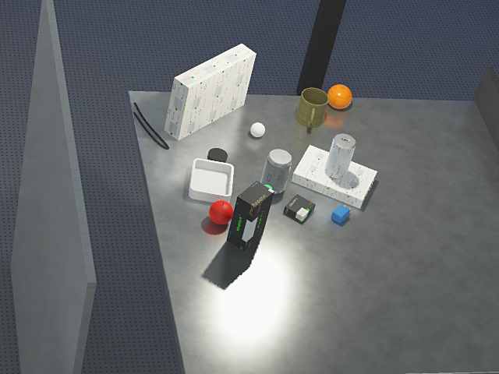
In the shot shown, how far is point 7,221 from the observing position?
16.245 ft

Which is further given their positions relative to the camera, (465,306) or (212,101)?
(212,101)

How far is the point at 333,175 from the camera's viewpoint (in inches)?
164.73

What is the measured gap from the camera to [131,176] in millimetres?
5241

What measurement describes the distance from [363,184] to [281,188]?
0.817 ft

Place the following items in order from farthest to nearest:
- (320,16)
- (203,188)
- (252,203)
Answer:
(320,16) → (203,188) → (252,203)

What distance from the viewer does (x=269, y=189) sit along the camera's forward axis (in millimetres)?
3903

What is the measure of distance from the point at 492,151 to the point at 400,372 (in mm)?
1024

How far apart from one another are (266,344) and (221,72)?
2.908ft

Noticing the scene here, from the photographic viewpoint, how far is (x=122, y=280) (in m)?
4.85

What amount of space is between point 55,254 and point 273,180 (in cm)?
69.0

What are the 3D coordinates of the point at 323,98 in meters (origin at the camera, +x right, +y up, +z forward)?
(0.225, 0.267, 4.407)

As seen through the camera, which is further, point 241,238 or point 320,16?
point 320,16

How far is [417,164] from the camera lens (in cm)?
436.7

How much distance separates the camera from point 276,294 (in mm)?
3848

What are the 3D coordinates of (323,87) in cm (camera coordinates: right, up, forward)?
(29.9, 39.9, 585.4)

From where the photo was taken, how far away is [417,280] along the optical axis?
13.096ft
